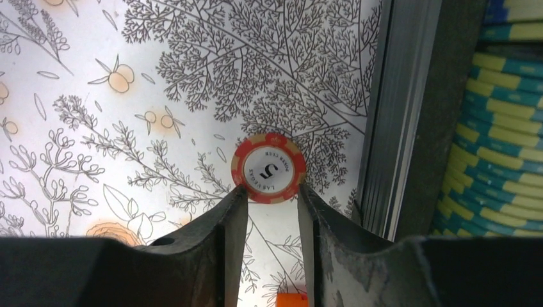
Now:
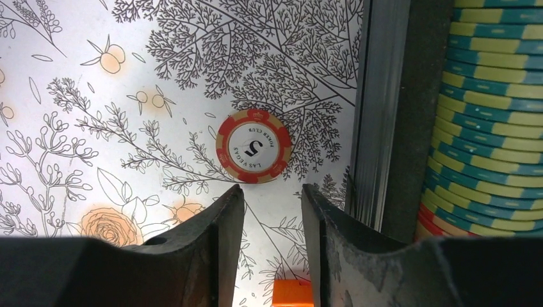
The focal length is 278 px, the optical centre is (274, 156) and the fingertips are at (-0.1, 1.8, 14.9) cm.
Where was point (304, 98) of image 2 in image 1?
[313, 123]
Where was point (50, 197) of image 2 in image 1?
[54, 211]
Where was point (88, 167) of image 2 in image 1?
[94, 184]
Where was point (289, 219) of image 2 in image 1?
[293, 238]
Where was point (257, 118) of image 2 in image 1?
[274, 142]
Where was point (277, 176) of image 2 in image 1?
[290, 198]
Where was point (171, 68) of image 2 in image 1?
[181, 90]
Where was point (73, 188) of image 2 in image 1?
[79, 203]
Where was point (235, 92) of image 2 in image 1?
[246, 115]
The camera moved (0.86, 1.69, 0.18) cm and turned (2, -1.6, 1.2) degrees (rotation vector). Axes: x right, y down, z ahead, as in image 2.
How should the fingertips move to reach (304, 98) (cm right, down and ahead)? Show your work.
Match in image 1: (313, 123)
Lens distortion: small
Corrected for the turn = (313, 123) rotated by (-2, 1.6, -1.2) degrees = (320, 132)
Disparity in y = 132 − 98 = 34 px
Pixels from centre = 132 − 156 = -24 px
Depth = (focal length × move down − pixels from centre × move ahead) / disparity = (278 × 1.69 − (-24) × 0.18) / 34 = (469.82 − (-4.32)) / 34 = 474.14 / 34 = 13.9 cm
Right of the camera = (x − centre x) × depth / focal length = (304 − 274) × 13.9 / 278 = 1.5 cm
Down from the camera = (y − centre y) × depth / focal length = (98 − 156) × 13.9 / 278 = -2.9 cm
From the fingertips = (right, down, depth) − fingertips = (1.5, -2.9, 13.9) − (-0.1, 1.8, 14.9) = (1.6, -4.7, -1.0) cm
Is that point where the fingertips would close? no
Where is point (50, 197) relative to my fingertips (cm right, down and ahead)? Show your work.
Match in image 1: (54, 211)
Lens distortion: small
Corrected for the turn = (54, 211) rotated by (-2, 1.6, -1.2) degrees = (66, 224)
Disparity in y = 224 − 197 = 27 px
Pixels from centre = 224 − 156 = 68 px
Depth = (focal length × move down − pixels from centre × move ahead) / disparity = (278 × 1.69 − 68 × 0.18) / 27 = (469.82 − 12.24) / 27 = 457.58 / 27 = 16.9 cm
Right of the camera ≈ -13.8 cm
Down from the camera ≈ 2.6 cm
From the fingertips = (right, down, depth) − fingertips = (-13.8, 2.6, 16.9) − (-0.1, 1.8, 14.9) = (-13.7, 0.8, 2.0) cm
Is that point where the fingertips would close? no
